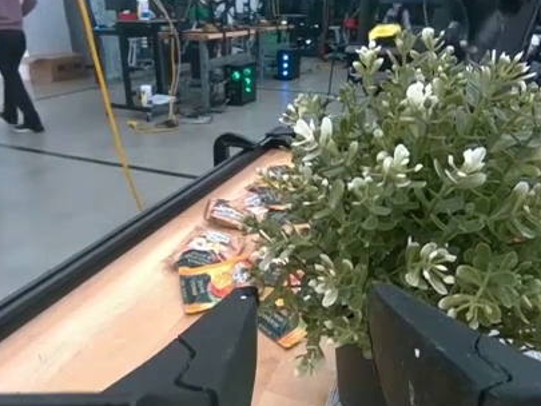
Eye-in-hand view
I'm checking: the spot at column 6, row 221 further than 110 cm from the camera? yes
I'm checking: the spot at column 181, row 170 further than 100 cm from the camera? yes
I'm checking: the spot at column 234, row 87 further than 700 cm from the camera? no
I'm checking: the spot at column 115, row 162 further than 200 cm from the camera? yes
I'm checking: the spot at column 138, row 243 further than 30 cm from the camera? yes
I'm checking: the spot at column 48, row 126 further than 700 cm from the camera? no
